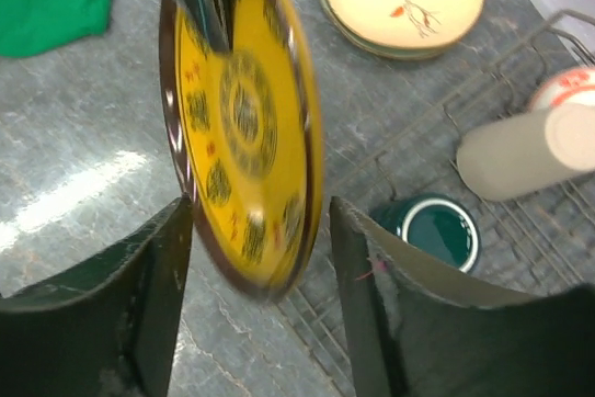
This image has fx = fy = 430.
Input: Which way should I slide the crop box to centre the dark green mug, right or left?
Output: right
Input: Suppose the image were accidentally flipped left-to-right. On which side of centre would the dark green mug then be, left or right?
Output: left
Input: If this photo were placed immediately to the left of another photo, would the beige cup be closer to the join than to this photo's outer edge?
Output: yes
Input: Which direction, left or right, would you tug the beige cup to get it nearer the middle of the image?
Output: left
